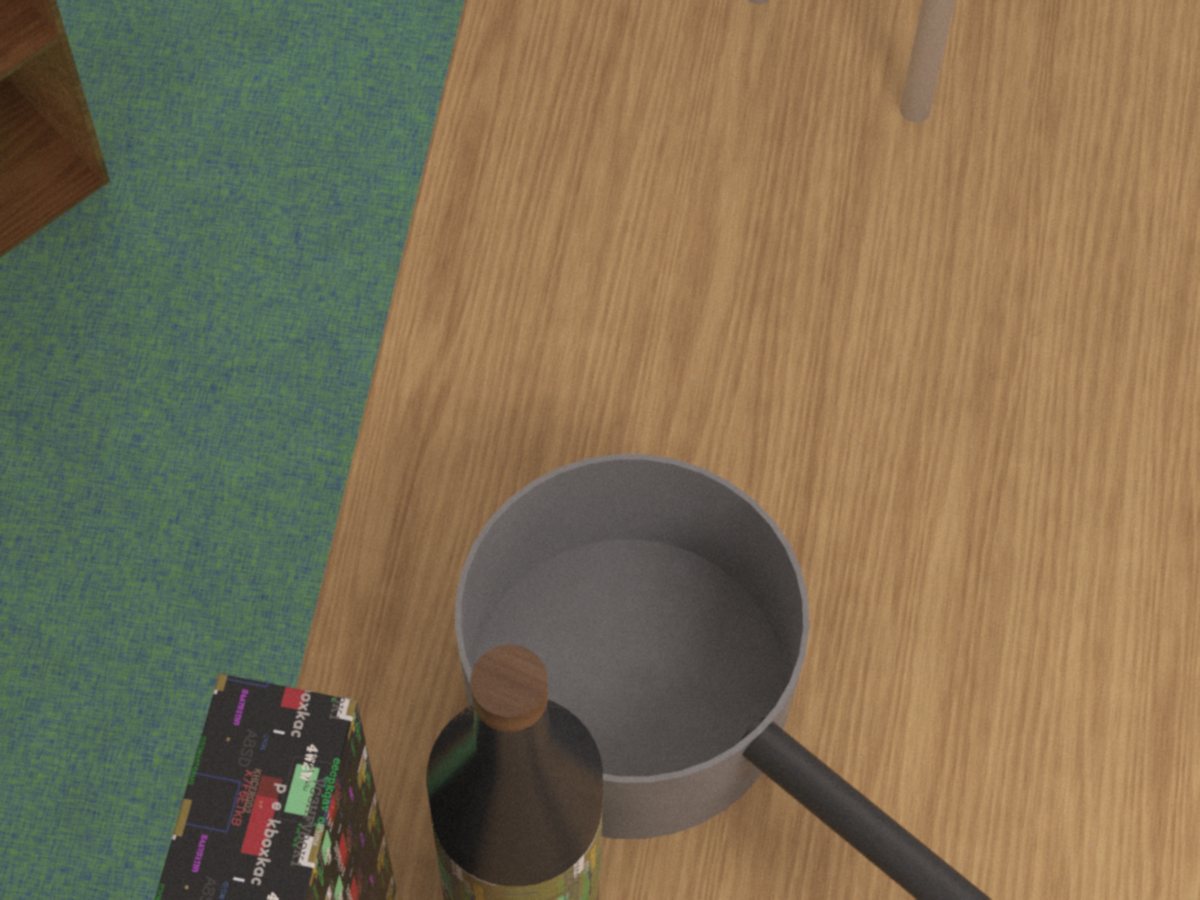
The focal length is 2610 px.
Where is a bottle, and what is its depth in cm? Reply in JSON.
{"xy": [516, 790], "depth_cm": 107.2}
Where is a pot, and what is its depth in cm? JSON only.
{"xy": [670, 648], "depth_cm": 133.9}
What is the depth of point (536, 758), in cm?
106.0
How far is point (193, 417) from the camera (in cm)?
241.7
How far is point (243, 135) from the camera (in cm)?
255.3
